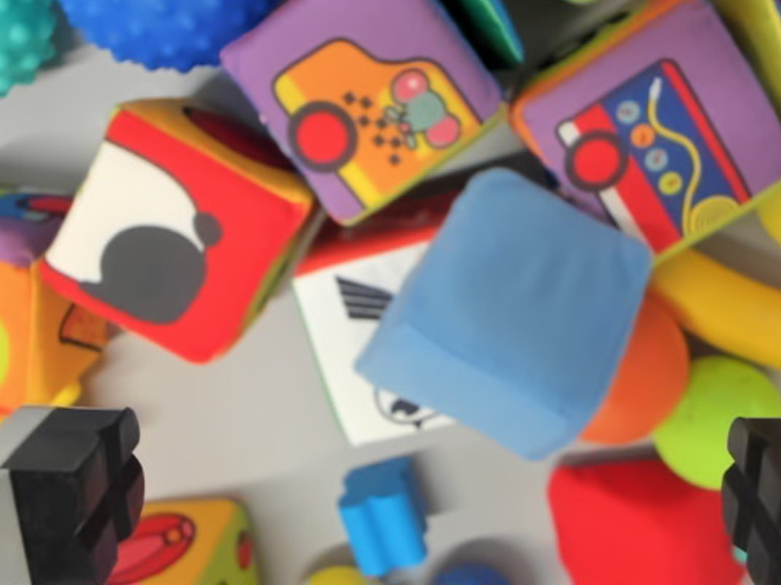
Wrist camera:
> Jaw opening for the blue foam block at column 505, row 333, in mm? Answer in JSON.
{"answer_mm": 75}
